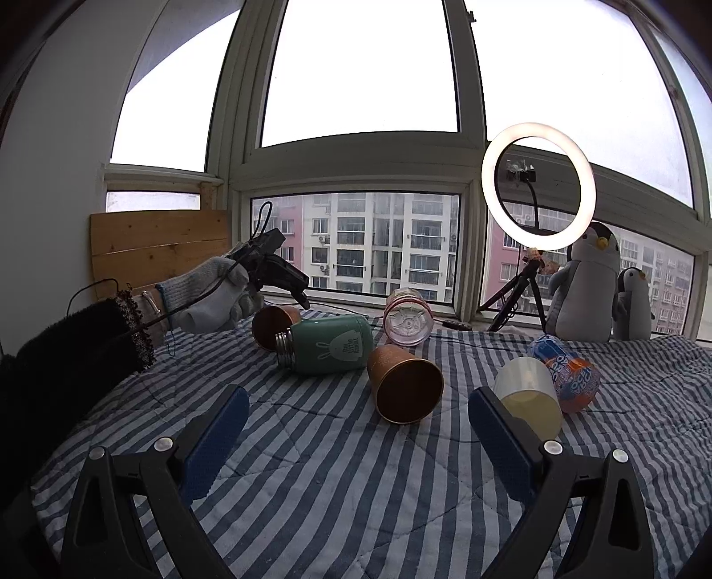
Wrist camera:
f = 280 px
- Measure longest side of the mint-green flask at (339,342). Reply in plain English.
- Around 127mm, longest side.
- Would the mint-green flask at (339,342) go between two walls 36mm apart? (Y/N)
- N
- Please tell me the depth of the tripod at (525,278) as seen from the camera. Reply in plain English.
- The depth is 502mm.
